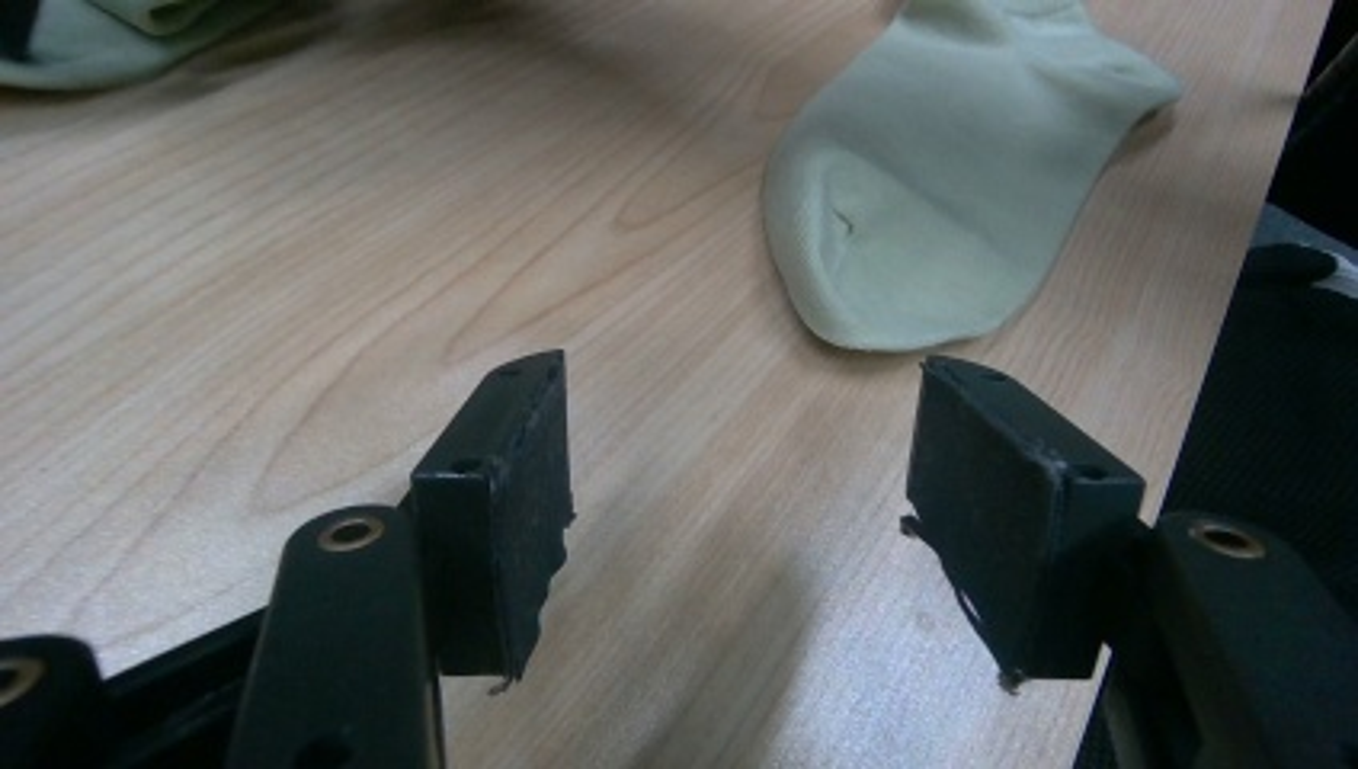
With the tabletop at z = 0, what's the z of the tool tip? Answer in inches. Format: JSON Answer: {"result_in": 0.7}
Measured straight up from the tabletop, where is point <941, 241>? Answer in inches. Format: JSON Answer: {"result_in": 0.0}
